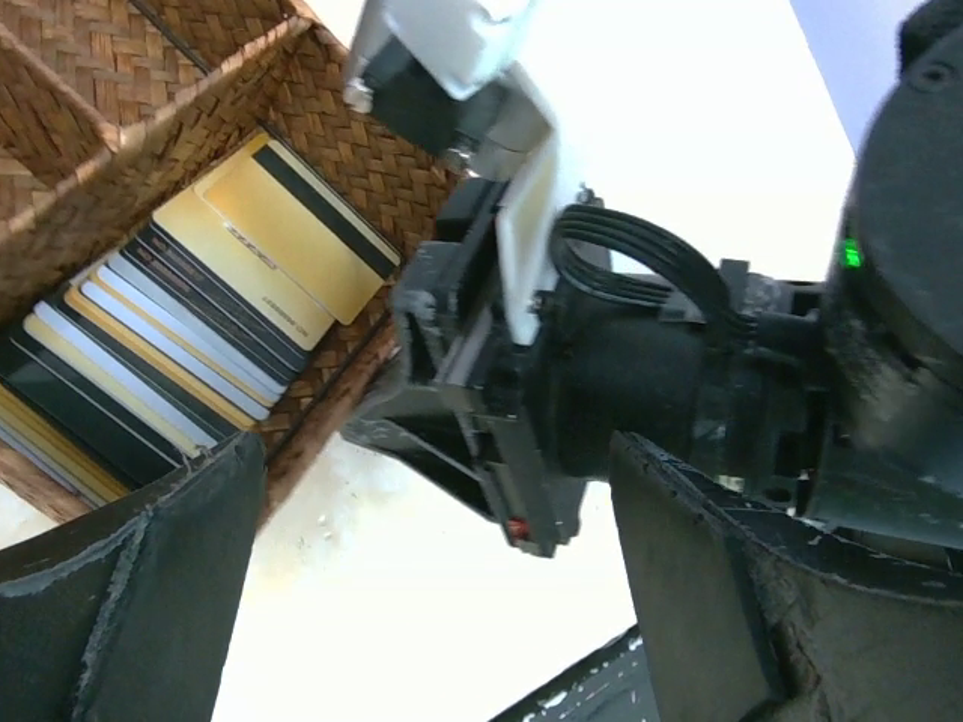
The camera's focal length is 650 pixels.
Tool tip moves 27 centimeters along its heading. Still short of the woven brown wicker basket at 5,121 afterwards? (Y/N)

N

Determine the left-right offset of the gold credit card at 289,218 from the fingertips. Answer in centimetres. A rough figure will do.

7 centimeters to the left

On which side, left or right, of the fingers is the woven brown wicker basket at 5,121?

left

From where this photo was taken, how far away is the gold credit card at 289,218 in centimetres? A rough figure will do.

29 centimeters

